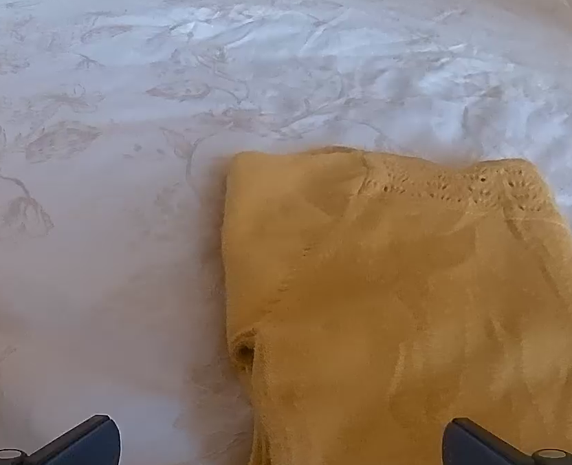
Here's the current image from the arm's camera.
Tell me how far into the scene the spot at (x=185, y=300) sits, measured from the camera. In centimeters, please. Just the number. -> 24.0
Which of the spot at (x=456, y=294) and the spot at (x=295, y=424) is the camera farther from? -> spot at (x=456, y=294)
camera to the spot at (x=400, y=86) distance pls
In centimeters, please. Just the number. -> 45.6
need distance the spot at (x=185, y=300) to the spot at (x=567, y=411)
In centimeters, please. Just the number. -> 18.0
